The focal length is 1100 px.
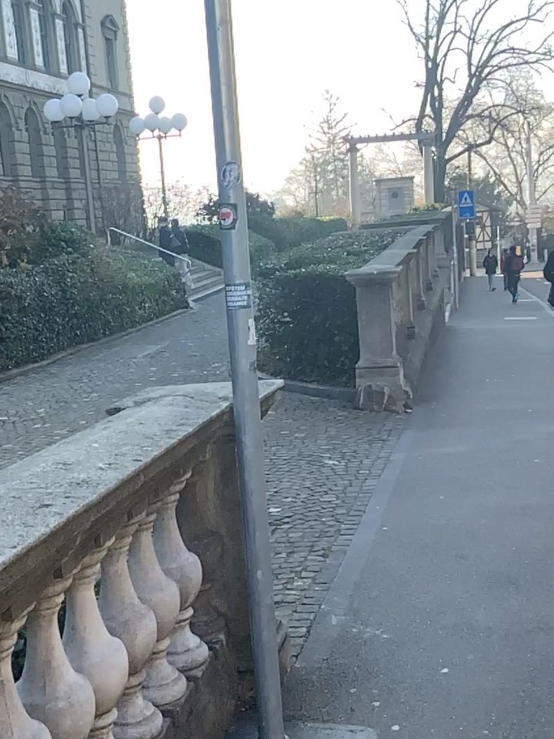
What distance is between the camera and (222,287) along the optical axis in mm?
3042

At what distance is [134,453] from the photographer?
8.62ft

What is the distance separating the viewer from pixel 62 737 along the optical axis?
2.40 metres

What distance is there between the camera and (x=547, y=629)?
4.42 metres

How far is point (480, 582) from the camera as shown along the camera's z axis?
5.02 m

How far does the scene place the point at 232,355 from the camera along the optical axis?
315cm

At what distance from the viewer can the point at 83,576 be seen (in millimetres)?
2498

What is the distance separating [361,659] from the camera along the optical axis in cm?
415

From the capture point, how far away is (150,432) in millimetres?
2808
